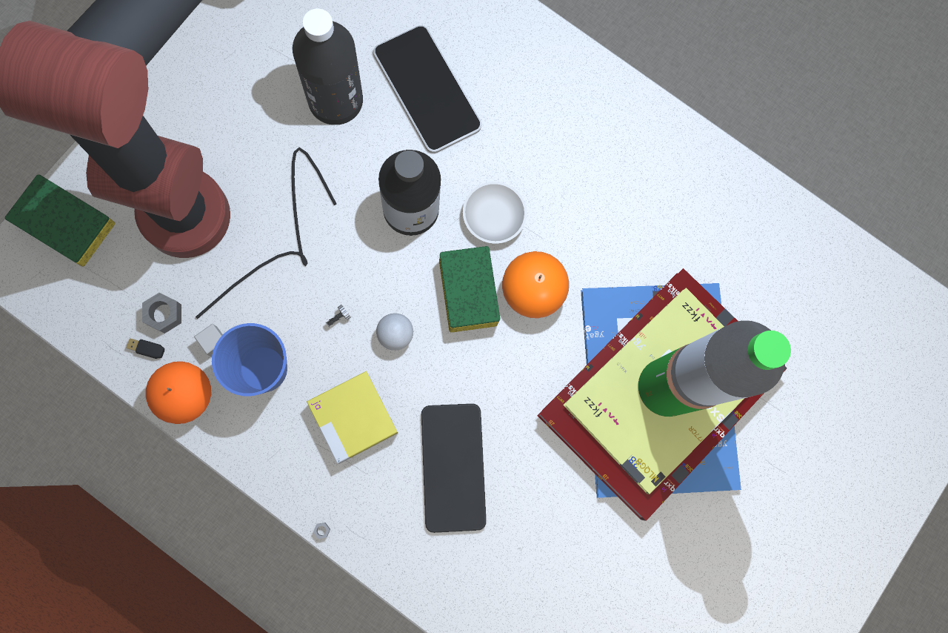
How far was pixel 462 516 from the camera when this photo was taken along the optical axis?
0.96m

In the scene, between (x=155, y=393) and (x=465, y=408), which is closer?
(x=155, y=393)

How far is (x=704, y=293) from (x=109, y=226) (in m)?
0.70

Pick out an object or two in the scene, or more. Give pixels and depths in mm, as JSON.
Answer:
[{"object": "nut", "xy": [326, 530], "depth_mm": 946}, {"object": "bottle", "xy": [730, 364], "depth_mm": 705}]

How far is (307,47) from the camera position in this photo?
2.938ft

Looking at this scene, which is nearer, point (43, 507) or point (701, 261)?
point (701, 261)

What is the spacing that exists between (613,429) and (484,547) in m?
0.20

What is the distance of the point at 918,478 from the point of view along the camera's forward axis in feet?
3.30

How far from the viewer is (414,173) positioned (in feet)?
2.89

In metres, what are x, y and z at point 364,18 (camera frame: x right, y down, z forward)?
(-0.138, -0.375, 1.071)

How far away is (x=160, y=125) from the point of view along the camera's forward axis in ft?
3.38

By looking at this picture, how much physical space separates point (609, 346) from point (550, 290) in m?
0.10

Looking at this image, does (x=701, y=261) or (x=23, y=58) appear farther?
(x=701, y=261)

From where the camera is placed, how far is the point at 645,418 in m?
0.95

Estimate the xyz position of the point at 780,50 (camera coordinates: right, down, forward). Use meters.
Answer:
(0.762, -0.663, 2.117)

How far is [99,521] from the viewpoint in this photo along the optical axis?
1699 mm

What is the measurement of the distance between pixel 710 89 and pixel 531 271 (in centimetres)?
134.6

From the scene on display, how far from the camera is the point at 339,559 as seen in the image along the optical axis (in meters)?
0.95
